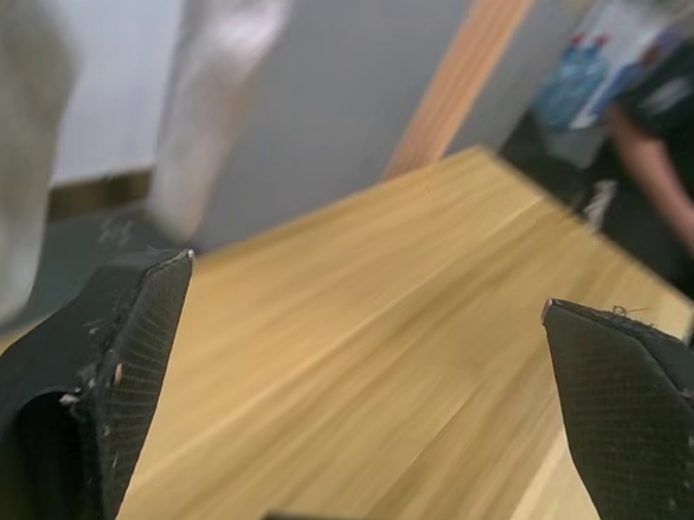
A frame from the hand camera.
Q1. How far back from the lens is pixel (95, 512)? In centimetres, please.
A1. 6.6

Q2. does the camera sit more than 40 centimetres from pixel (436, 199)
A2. yes

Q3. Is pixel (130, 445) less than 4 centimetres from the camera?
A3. no

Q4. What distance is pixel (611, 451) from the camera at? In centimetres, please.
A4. 8.2

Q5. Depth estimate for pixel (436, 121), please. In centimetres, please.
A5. 55.8

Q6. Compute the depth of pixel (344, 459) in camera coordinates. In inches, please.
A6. 11.6

